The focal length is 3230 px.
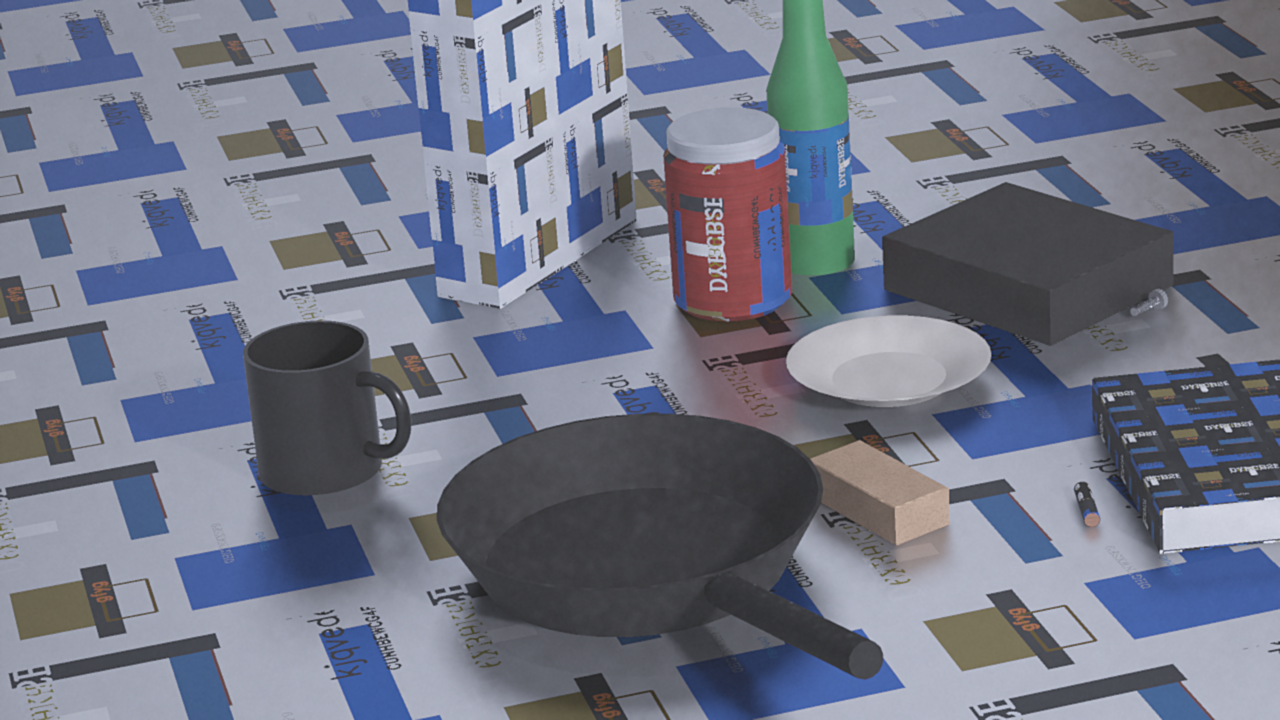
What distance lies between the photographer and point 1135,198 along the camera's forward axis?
8.212 feet

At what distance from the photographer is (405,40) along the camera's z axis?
9.757 ft

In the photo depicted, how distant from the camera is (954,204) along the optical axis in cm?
240.2

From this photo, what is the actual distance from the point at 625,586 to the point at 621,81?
0.61 m

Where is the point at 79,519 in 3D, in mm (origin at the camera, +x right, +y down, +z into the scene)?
(-369, 105, 2121)

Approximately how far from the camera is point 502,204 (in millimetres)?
2368

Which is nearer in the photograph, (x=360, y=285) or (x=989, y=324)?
(x=989, y=324)

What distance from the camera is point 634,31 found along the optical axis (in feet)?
9.69

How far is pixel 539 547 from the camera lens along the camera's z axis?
2032 mm

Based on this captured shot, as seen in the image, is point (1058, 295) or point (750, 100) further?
point (750, 100)

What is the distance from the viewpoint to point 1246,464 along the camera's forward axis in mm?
2011

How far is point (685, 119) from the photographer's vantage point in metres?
2.34

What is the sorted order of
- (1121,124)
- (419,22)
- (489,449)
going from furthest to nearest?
(1121,124)
(419,22)
(489,449)

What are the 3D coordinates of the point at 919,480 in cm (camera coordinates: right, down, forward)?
(17.6, 7.6, 202.9)

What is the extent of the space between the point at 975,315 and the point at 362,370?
0.47 meters

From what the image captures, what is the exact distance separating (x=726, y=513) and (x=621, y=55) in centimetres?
53.3

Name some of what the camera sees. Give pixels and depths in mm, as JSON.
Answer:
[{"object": "bolt", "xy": [1153, 301], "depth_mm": 2301}, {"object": "box", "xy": [1028, 262], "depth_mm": 2292}]

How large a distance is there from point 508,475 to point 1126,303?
50.8cm
